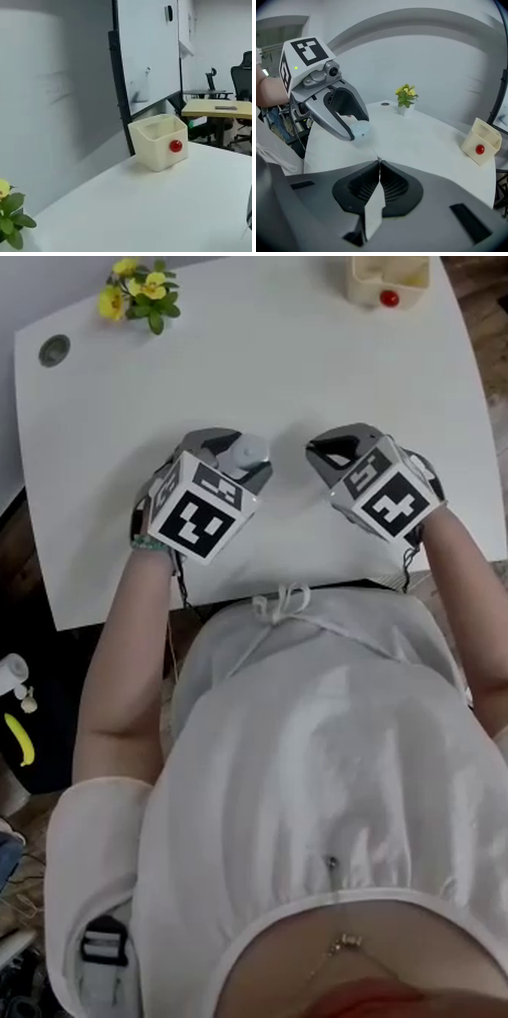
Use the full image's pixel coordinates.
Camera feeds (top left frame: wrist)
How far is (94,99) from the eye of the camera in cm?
104.5

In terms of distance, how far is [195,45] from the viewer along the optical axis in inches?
166.73

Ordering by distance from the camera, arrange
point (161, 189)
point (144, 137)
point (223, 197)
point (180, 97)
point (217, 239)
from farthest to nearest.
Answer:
point (180, 97) > point (144, 137) > point (161, 189) > point (223, 197) > point (217, 239)

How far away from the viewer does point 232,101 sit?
4.856 feet

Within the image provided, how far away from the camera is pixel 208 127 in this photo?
1779mm

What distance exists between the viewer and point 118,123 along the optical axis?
1.24 metres

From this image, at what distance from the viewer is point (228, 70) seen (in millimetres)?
3824

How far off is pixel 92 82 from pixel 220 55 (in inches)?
160.34

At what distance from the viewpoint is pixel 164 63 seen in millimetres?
1194

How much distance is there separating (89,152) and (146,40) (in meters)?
0.64

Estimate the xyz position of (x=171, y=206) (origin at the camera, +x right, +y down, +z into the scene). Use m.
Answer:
(0.075, 0.143, 0.275)

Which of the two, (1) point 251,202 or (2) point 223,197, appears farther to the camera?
(2) point 223,197

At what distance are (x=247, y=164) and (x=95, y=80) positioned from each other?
3.035 ft

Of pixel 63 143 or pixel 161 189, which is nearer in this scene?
pixel 161 189

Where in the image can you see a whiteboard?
[148, 24]

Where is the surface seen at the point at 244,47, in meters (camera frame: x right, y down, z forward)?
(2.623, -2.233, 3.557)

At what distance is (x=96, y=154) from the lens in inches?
40.08

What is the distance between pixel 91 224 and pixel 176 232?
16.2cm
